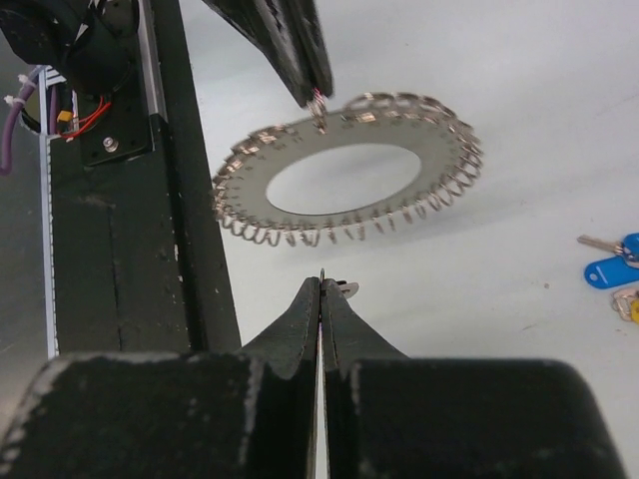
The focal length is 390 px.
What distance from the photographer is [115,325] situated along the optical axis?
0.33 metres

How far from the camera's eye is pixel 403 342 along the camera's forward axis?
0.995 feet

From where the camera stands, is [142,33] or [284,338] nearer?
[284,338]

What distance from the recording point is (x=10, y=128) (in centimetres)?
39.5

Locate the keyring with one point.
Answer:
(251, 184)

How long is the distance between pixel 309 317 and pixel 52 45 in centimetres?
35.0

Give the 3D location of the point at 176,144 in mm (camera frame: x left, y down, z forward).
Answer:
(150, -99, 394)

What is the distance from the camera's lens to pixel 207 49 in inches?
16.06

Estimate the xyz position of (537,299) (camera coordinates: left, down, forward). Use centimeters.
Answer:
(-16.5, 4.5, 29.9)

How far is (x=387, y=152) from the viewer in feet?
1.14

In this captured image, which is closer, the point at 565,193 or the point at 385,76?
the point at 565,193

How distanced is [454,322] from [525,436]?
0.29m

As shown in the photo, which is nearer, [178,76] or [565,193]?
[565,193]

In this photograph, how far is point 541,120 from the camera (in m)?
0.34

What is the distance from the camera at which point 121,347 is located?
1.076ft

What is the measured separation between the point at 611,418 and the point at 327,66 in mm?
306

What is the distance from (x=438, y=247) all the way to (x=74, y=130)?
37.7 centimetres

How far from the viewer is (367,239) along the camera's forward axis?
32.9cm
